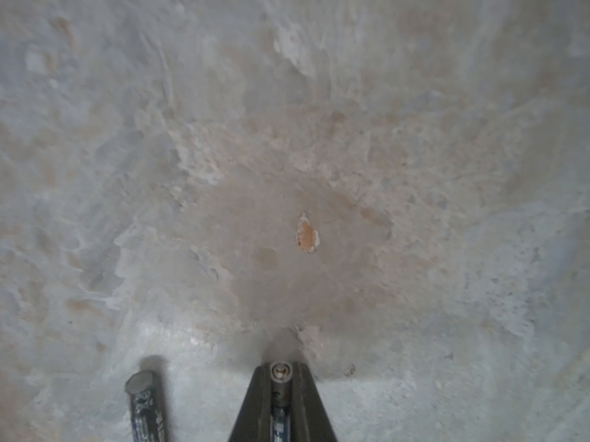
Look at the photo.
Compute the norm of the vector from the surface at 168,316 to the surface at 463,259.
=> About 10.8 cm.
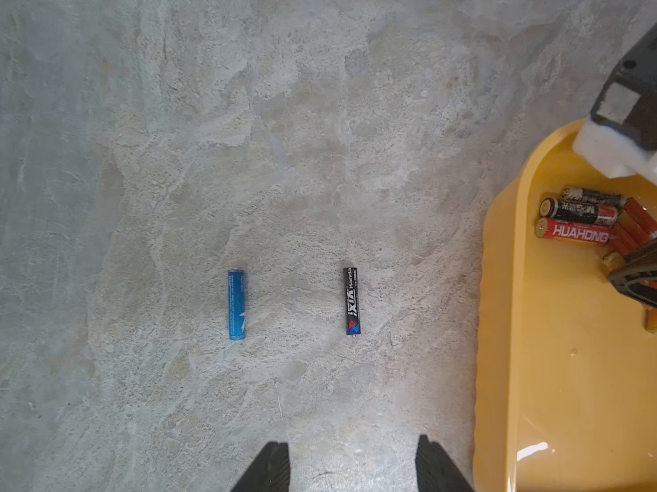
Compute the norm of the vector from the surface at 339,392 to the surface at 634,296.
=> About 19.6 cm.
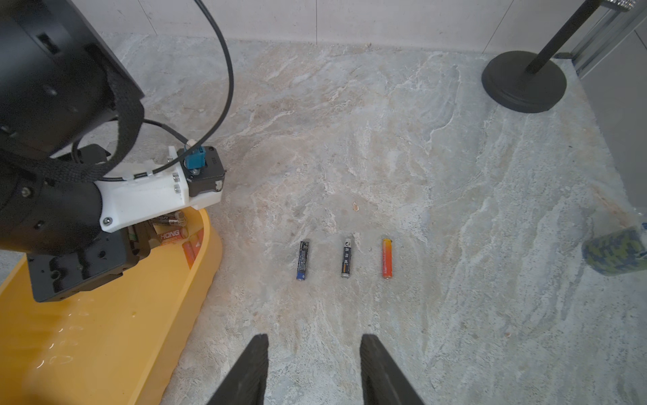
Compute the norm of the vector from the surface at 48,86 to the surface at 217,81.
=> About 32.9 cm.
